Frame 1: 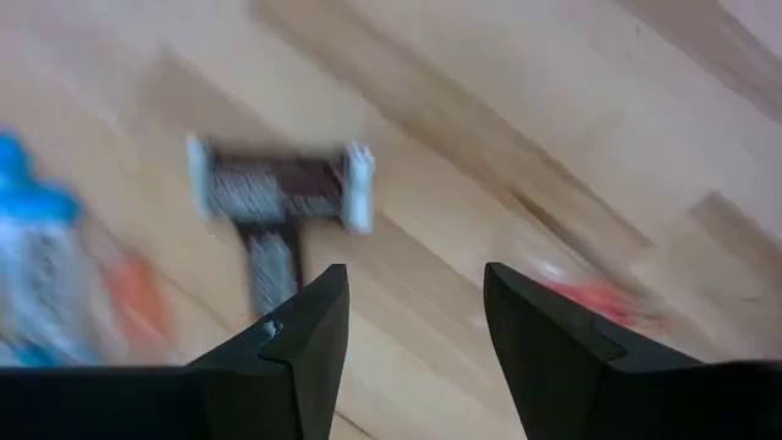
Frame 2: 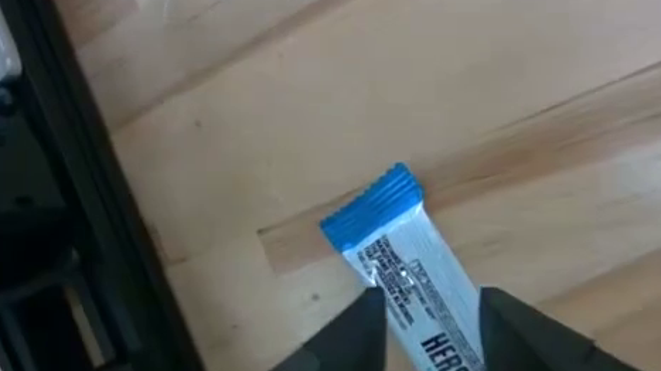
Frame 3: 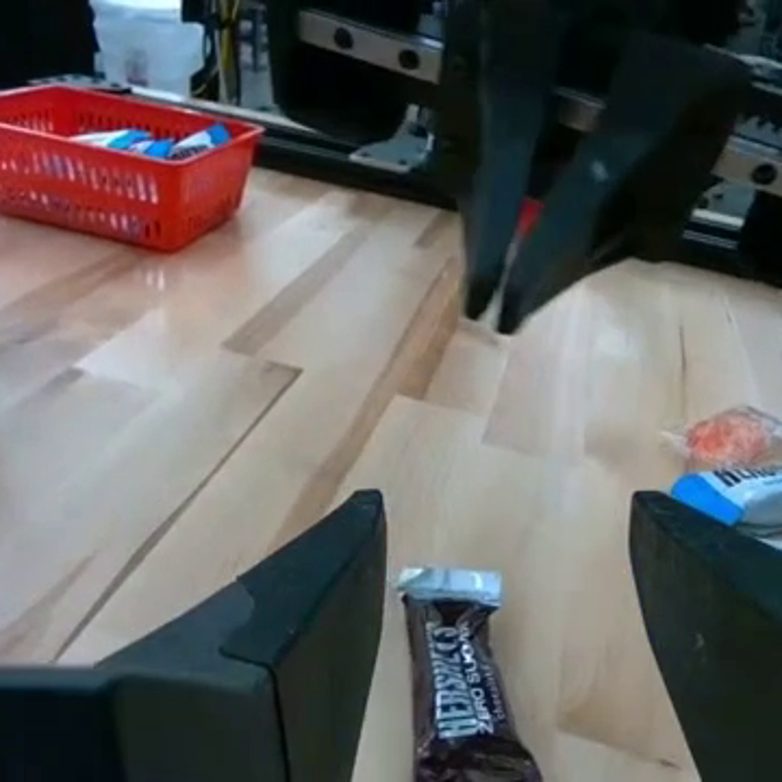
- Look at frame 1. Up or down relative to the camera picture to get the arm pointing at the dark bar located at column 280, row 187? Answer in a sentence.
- Per the wrist feed, pointing the jaws at the dark bar located at column 280, row 187 needs a move up.
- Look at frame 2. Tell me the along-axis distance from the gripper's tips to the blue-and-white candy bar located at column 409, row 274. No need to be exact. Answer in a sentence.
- Counting only the direction the gripper points, the blue-and-white candy bar located at column 409, row 274 is ahead of the jaw tips by 3 cm.
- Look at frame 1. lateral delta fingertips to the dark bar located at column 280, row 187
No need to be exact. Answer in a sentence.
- For the fingers to line up with the dark bar located at column 280, row 187, the hand should shift 5 cm left.
